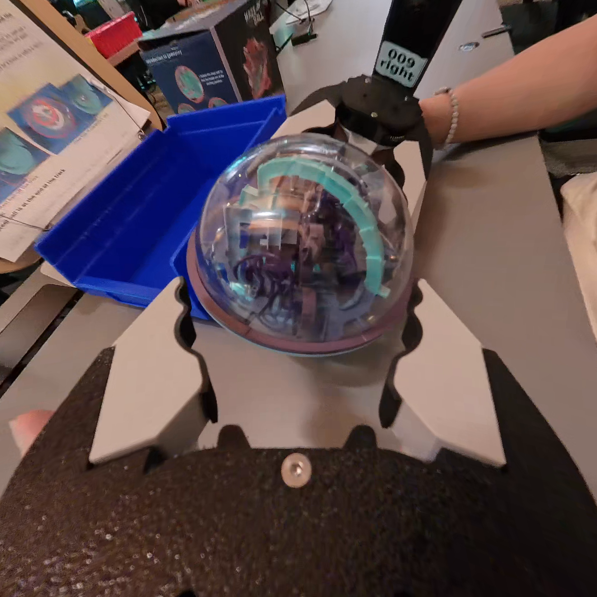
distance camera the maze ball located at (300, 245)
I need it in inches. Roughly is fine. 5 inches
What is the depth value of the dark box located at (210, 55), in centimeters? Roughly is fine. 40 centimeters
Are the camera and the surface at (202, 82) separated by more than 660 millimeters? no
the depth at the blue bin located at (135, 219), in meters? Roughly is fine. 0.37 meters
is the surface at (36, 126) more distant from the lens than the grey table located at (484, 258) yes
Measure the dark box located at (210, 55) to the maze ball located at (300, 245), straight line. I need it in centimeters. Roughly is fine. 47 centimeters
